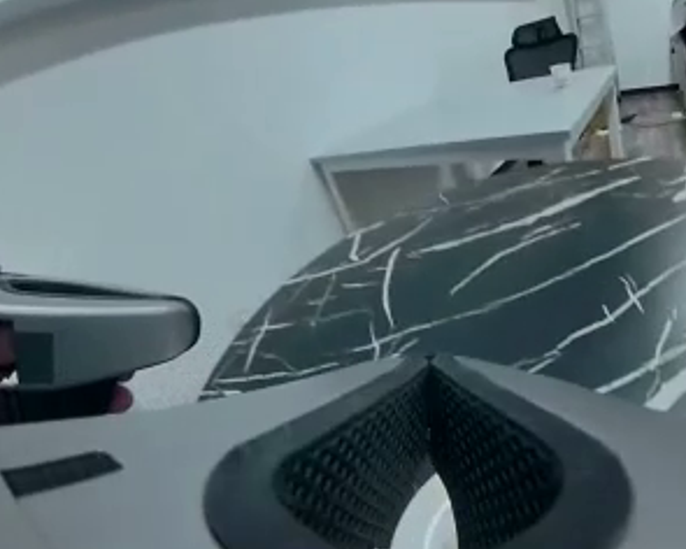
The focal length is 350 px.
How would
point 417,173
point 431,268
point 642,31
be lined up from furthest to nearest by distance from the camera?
1. point 642,31
2. point 417,173
3. point 431,268

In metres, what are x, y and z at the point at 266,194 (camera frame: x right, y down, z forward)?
(-0.282, -0.277, 1.268)

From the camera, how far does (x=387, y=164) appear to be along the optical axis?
1074 millimetres

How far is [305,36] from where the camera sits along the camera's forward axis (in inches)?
47.91

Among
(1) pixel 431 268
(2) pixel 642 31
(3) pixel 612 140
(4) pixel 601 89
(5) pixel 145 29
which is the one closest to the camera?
(1) pixel 431 268

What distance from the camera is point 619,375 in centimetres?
22.3

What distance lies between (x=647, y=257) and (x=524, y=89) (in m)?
1.181

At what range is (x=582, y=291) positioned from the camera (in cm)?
30.5

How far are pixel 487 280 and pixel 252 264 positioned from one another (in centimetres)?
101.7

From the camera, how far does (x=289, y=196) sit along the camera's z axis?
4.353 ft

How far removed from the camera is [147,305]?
0.470ft

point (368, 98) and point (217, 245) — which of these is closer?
point (217, 245)

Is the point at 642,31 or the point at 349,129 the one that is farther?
the point at 642,31

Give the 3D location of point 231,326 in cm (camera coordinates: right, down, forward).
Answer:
(-38.3, 18.5, 126.9)

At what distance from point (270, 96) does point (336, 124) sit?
0.313 metres

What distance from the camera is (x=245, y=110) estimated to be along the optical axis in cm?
115.2

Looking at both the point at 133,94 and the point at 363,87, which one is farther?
the point at 363,87

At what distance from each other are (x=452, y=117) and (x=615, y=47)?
3.531 m

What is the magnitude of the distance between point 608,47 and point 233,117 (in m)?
4.128

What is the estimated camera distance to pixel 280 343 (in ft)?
1.507

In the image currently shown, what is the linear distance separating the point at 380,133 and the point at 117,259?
98.9 centimetres

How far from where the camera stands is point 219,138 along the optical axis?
1.124m

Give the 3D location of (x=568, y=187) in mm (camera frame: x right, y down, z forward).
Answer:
(358, -126, 473)
